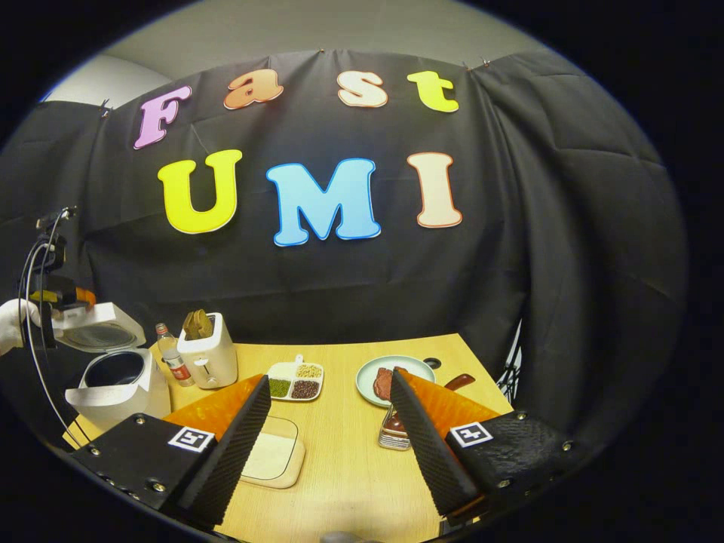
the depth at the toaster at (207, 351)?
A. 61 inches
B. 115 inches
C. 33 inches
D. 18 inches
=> D
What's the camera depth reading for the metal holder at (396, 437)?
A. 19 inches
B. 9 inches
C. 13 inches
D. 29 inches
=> C
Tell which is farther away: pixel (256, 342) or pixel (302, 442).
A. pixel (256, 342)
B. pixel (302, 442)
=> A
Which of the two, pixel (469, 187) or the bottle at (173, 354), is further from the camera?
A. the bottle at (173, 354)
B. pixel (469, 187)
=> B
